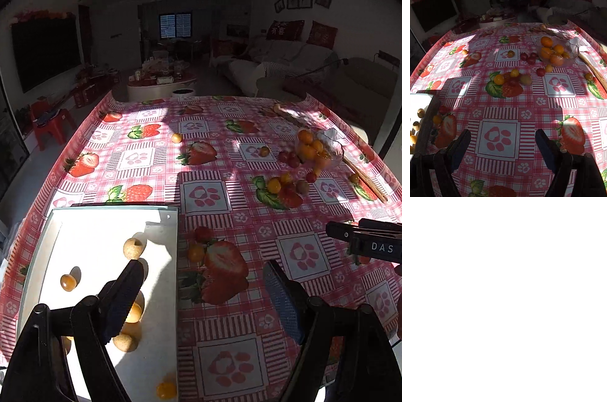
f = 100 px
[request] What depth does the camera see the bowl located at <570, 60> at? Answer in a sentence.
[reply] The camera is 187 mm from the bowl located at <570, 60>.
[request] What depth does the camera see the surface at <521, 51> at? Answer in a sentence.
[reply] The camera is 293 mm from the surface at <521, 51>.
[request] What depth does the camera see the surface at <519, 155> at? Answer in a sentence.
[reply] The camera is 141 mm from the surface at <519, 155>.
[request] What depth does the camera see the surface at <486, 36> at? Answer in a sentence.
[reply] The camera is 409 mm from the surface at <486, 36>.
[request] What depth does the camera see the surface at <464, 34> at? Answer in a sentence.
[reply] The camera is 519 mm from the surface at <464, 34>.
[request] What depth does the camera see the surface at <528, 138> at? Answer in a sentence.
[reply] The camera is 155 mm from the surface at <528, 138>.
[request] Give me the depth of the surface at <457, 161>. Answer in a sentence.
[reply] The depth is 62 mm.
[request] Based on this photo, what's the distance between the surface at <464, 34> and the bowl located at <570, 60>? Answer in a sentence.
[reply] It comes to 646 mm.
